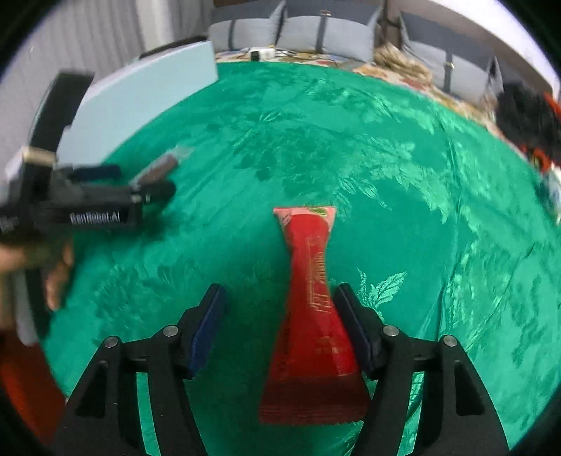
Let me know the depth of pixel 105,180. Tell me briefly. Pixel 105,180 is at a depth of 19 cm.
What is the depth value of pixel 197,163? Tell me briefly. The range from the camera to pixel 197,163 is 20 cm.
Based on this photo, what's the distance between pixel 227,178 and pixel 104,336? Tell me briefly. As the crow flies, pixel 227,178 to pixel 104,336 is 17 cm.
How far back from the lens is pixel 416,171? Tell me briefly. The z-distance from the camera to pixel 416,171 is 19 cm.
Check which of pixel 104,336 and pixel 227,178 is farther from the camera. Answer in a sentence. Between pixel 104,336 and pixel 227,178, the object deeper in the scene is pixel 227,178.
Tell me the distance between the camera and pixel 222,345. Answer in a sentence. The distance between the camera and pixel 222,345 comes out to 11 cm.
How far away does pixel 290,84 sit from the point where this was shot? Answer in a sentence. In this image, the depth of pixel 290,84 is roughly 33 cm.
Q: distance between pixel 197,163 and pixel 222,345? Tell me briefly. Straight-line distance, pixel 197,163 to pixel 222,345: 17 cm.
